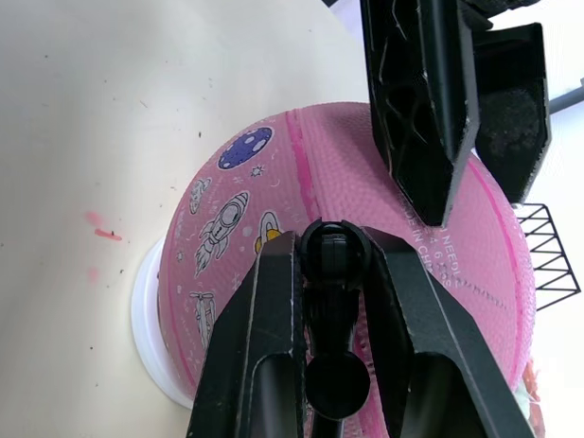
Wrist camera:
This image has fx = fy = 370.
The surface at (74, 28) or the surface at (80, 426): which one is farther away from the camera? The surface at (74, 28)
is the surface at (135, 148) further away than 500 millimeters from cam
Yes or no? No
Which is the closer of the two, the surface at (464, 90) or the surface at (117, 223)? The surface at (464, 90)
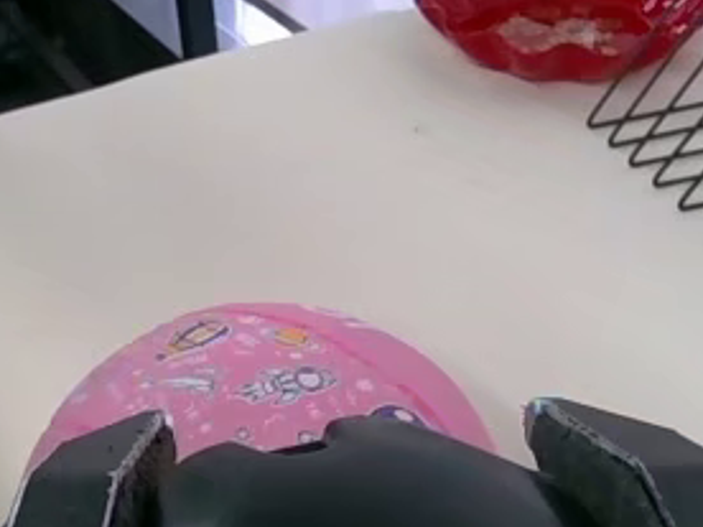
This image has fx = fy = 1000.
The surface at (691, 174) or the surface at (571, 434): which one is farther away from the camera? The surface at (691, 174)
is the surface at (607, 108) further away than 310 millimeters from cam
Yes or no? Yes
Which is the closer of the two, the surface at (643, 154) or the surface at (187, 80)? The surface at (643, 154)
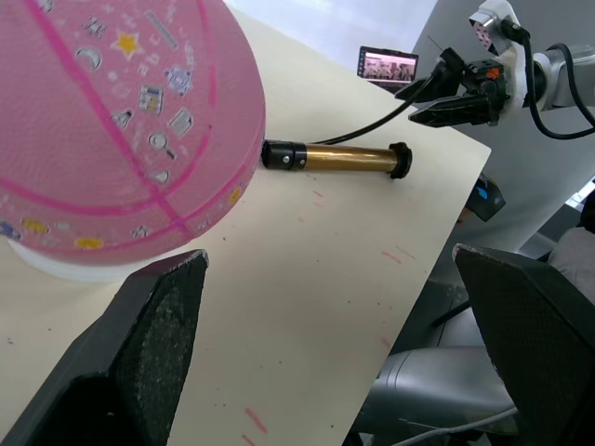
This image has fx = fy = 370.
The surface at (449, 203) or the surface at (78, 115): which one is farther away from the camera? The surface at (449, 203)
is the surface at (337, 427) further away than 100 millimeters from cam
Yes or no? Yes
Which is the closer of the two, the surface at (115, 331) or the surface at (470, 267)? The surface at (115, 331)
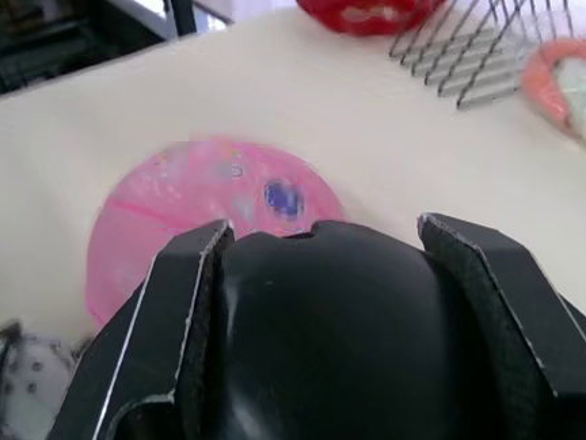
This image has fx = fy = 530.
The surface at (524, 365) or the surface at (232, 249): which one is farther away from the camera? The surface at (232, 249)
is the handle at (316, 383) further away than 90 millimeters from cam
Yes or no? No
